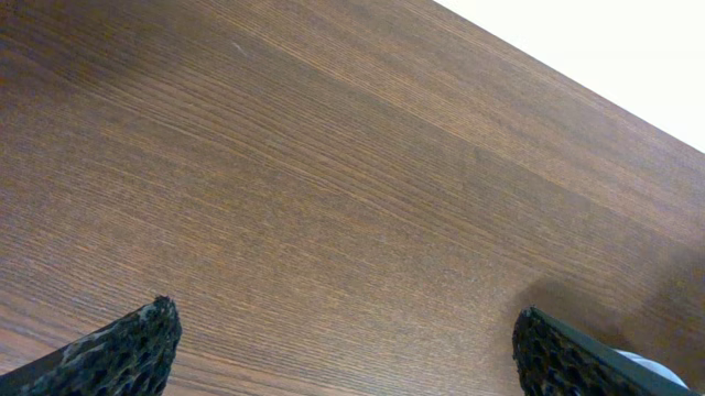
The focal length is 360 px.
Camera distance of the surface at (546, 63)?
41.9 centimeters
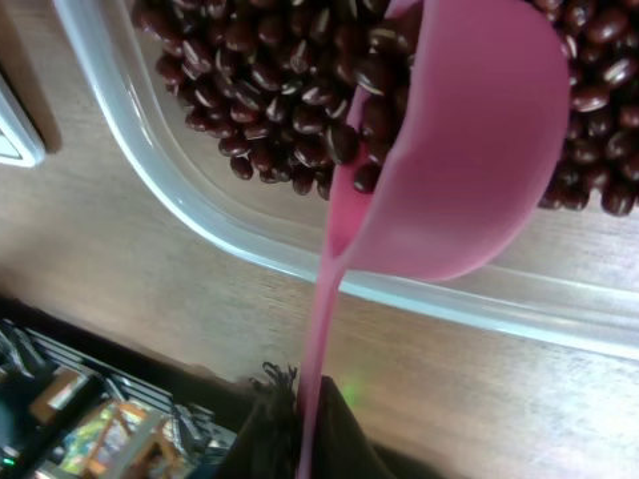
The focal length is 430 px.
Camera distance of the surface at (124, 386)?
42.5 centimeters
